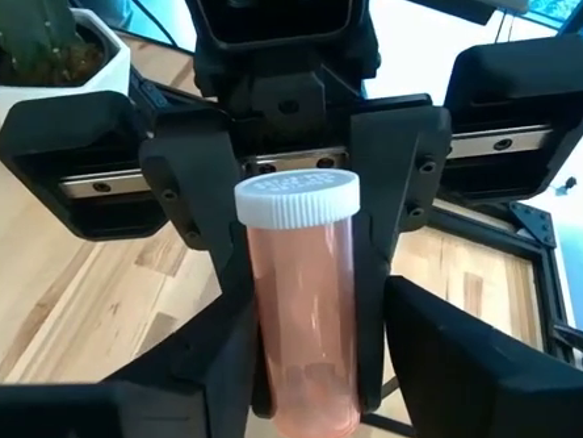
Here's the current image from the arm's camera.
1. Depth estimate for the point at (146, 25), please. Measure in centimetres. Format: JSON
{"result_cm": 66.7}
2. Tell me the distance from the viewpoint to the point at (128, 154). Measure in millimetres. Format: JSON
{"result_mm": 136}
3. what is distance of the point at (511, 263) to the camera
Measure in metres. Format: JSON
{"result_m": 0.547}
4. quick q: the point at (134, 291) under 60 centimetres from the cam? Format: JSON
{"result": true}
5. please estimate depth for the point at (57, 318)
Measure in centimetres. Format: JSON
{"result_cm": 38.1}
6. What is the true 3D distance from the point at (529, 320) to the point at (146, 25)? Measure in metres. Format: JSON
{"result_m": 0.684}
